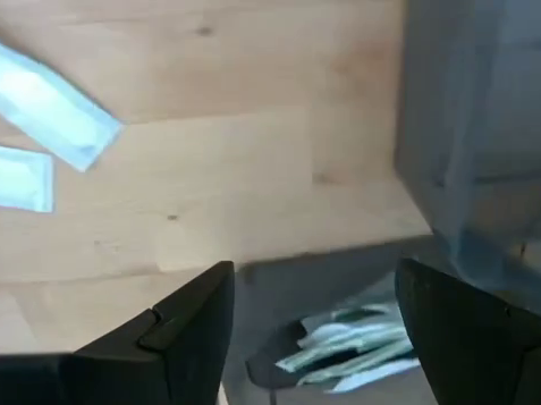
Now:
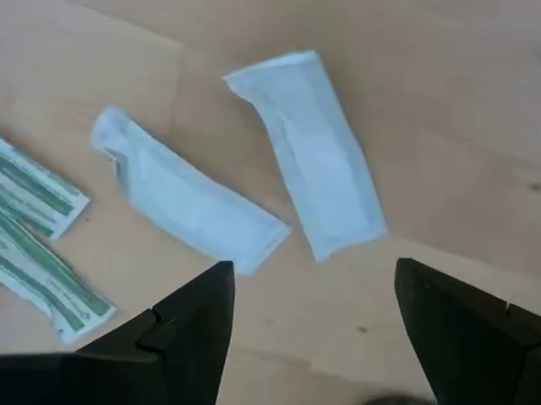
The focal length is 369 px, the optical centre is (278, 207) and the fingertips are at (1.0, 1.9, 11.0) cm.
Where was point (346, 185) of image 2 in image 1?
[57, 98]
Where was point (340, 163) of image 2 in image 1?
[37, 81]
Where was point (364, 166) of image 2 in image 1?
[56, 76]
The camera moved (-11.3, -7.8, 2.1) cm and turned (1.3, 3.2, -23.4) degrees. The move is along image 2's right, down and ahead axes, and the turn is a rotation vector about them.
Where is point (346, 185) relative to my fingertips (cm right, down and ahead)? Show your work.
In image 1: (57, 98)
Lens distortion: small
With the camera's turn undone = (57, 98) rotated by (-1.3, -3.2, 23.4) degrees = (93, 19)
Shift in x = 93 − 346 = -253 px
Pixels from centre = 93 − 278 = -185 px
Depth = (focal length × move right − pixels from centre × move ahead) ÷ shift = (369 × (-11.3) − (-185) × 2.1) ÷ (-253) = (-4169.7 − (-388.5)) ÷ (-253) = -3781.2 ÷ (-253) = 14.9 cm
Right of the camera = (x − centre x) × depth ÷ focal length = (346 − 278) × 14.9 ÷ 369 = 2.7 cm
Down from the camera = (y − centre y) × depth ÷ focal length = (185 − 207) × 14.9 ÷ 369 = -0.9 cm
Offset = (right, down, depth) − fingertips = (2.7, -0.9, 14.9) − (1.0, 1.9, 11.0) = (1.7, -2.8, 3.9) cm
If I closed now, would that point be between the fingertips? no
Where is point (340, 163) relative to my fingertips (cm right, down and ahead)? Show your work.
In image 1: (37, 81)
Lens distortion: small
With the camera's turn undone = (37, 81) rotated by (-1.3, -3.2, 23.4) degrees = (81, -5)
Shift in x = 81 − 340 = -259 px
Pixels from centre = 81 − 278 = -197 px
Depth = (focal length × move right − pixels from centre × move ahead) ÷ shift = (369 × (-11.3) − (-197) × 2.1) ÷ (-259) = (-4169.7 − (-413.7)) ÷ (-259) = -3756 ÷ (-259) = 14.5 cm
Right of the camera = (x − centre x) × depth ÷ focal length = (340 − 278) × 14.5 ÷ 369 = 2.4 cm
Down from the camera = (y − centre y) × depth ÷ focal length = (163 − 207) × 14.5 ÷ 369 = -1.7 cm
Offset = (right, down, depth) − fingertips = (2.4, -1.7, 14.5) − (1.0, 1.9, 11.0) = (1.4, -3.6, 3.5) cm
If I closed now, would that point be between the fingertips? no
